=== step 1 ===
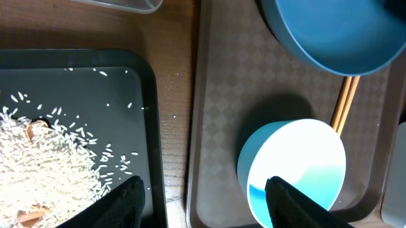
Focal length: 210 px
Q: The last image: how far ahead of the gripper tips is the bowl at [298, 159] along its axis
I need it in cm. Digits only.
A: 13.0
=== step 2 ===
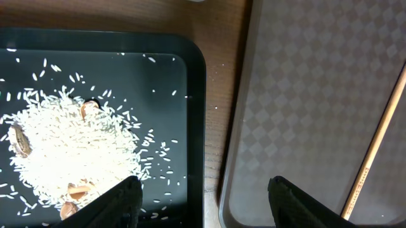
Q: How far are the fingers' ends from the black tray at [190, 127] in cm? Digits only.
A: 10.4
